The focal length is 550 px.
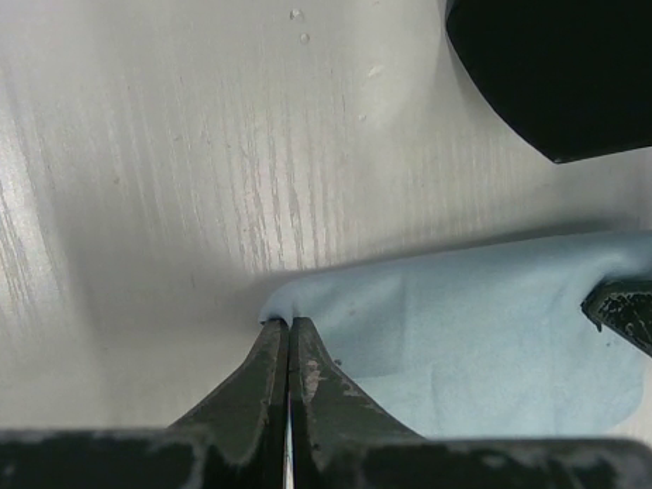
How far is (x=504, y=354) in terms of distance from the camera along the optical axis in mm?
182

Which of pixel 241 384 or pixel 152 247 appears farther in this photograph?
pixel 152 247

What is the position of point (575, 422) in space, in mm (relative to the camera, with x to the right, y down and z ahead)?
(91, 65, 203)

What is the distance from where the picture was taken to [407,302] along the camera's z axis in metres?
0.160

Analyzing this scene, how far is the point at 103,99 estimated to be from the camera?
0.123 m

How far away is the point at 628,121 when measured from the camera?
0.139 m

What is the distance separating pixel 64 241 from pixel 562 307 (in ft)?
0.498

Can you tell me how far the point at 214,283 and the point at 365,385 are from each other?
0.186ft

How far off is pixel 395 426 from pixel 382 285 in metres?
0.079

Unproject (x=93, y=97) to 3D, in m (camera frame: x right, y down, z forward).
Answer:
(-0.053, -0.033, 0.122)

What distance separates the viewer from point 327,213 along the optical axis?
150 mm

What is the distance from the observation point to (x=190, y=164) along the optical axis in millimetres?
133

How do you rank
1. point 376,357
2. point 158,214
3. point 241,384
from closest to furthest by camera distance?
point 241,384, point 158,214, point 376,357

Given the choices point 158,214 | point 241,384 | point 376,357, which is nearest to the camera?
point 241,384

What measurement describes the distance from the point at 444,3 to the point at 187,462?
5.74 inches

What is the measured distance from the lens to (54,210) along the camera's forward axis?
0.406ft

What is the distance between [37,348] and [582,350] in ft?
0.568

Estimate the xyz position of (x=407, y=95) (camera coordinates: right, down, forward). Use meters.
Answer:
(0.022, -0.040, 0.151)

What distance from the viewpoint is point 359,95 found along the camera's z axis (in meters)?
0.146

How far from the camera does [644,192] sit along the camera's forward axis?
0.630 ft

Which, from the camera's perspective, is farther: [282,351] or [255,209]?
[255,209]

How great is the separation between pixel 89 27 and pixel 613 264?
0.531 feet

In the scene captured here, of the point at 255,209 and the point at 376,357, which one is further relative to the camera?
the point at 376,357
